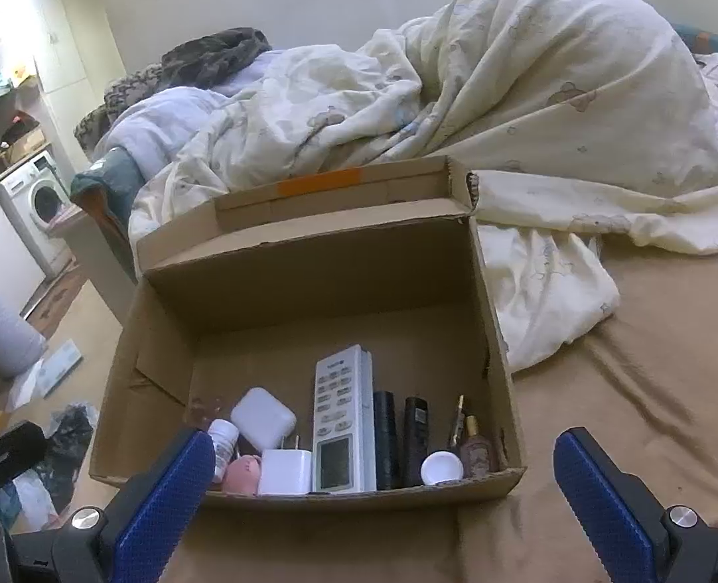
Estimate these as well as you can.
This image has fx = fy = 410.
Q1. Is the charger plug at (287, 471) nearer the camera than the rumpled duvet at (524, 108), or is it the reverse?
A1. The charger plug.

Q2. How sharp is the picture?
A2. Slightly soft, with fine details smeared.

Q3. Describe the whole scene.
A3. An open cardboard box sits on a bed with a tan sheet, holding a white remote and various small items such as bottles and white plastic pieces. Behind it is a rumpled cream duvet, and a front-loading washing machine stands in the background on the left. Two blue-padded gripper fingers reach in from the bottom of the view.

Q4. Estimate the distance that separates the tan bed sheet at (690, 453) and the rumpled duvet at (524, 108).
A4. 41.3 centimetres.

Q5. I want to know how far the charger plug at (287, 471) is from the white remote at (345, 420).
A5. 5.7 centimetres.

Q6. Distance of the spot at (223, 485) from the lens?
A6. 27.4 centimetres.

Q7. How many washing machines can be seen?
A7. There is one washing machine.

